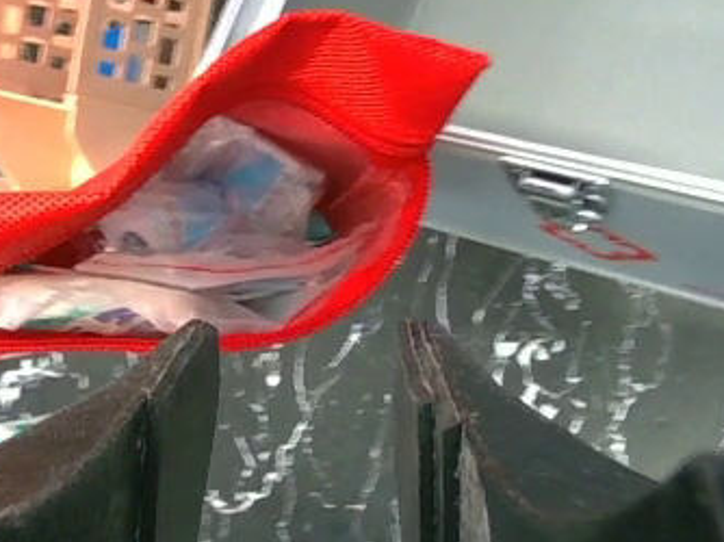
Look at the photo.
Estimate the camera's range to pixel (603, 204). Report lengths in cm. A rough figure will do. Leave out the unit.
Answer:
23
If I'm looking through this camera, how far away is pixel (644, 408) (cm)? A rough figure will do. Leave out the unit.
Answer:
37
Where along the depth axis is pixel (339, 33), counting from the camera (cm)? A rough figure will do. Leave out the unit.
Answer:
18
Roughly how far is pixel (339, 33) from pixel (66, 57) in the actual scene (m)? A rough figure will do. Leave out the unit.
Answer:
0.37
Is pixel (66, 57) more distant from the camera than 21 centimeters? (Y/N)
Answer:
Y
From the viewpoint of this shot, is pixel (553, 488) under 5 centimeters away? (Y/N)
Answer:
N
